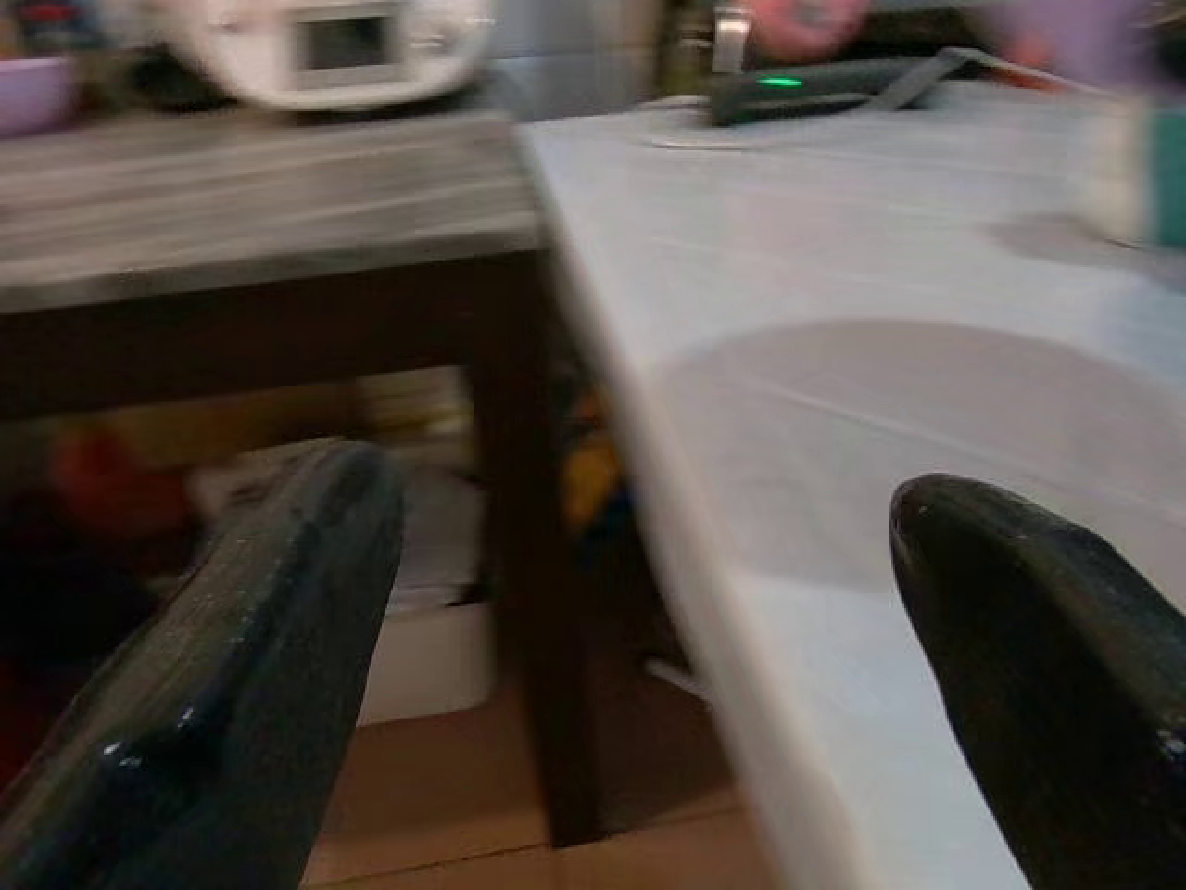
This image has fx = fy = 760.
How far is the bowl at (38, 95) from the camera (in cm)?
74.9
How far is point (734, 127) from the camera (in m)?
0.60
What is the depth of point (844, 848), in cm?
12.5
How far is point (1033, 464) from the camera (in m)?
0.20
